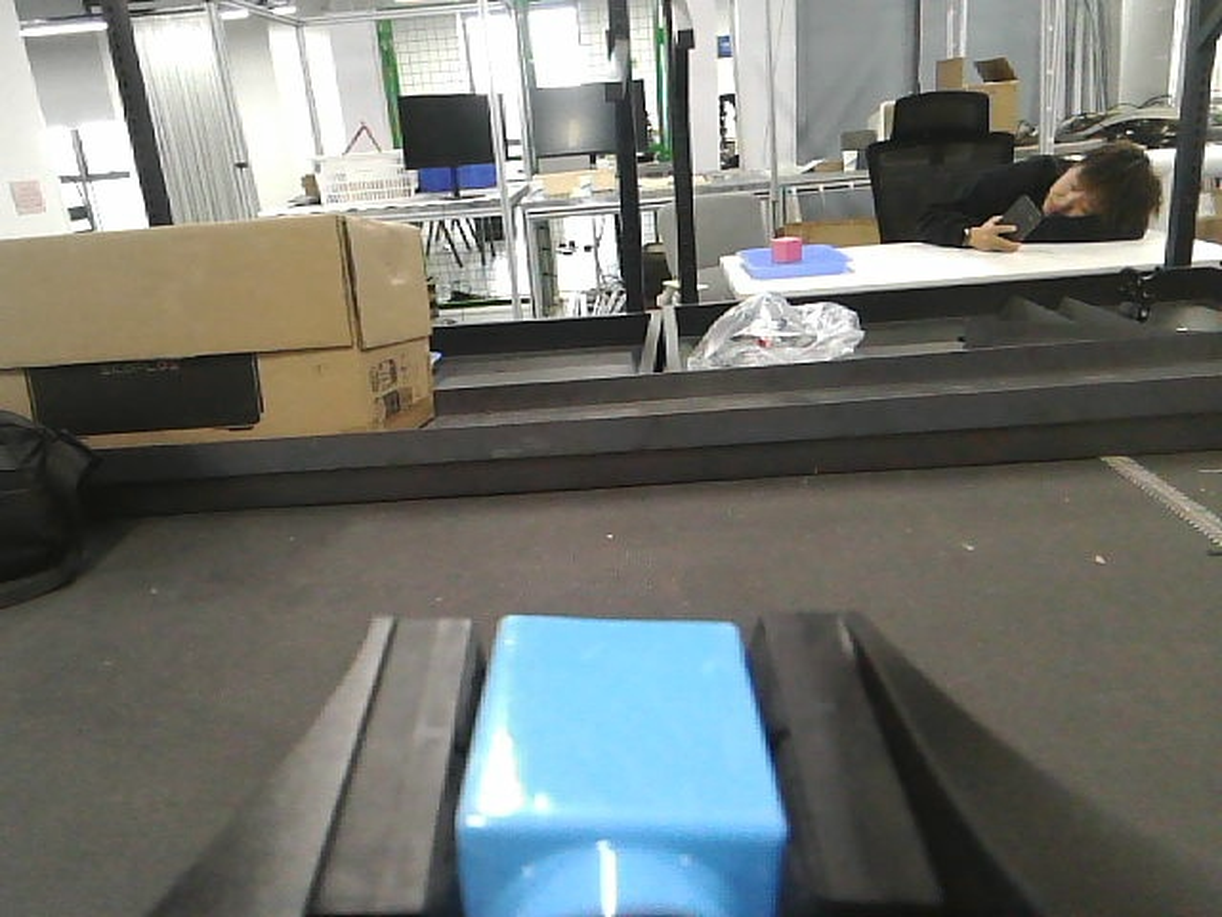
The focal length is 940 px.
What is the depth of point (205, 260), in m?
0.918
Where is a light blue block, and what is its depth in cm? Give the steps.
Position in the image: (617, 736)
Edges: (466, 766), (774, 766)
Span in pixels = 774 − 466 = 308 px
True span ≈ 2.7 cm
Distance from the camera = focal length × true span / span in pixels = 940 × 2.7 / 308 = 8.2 cm
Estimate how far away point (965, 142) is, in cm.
271.3
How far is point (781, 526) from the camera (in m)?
0.821
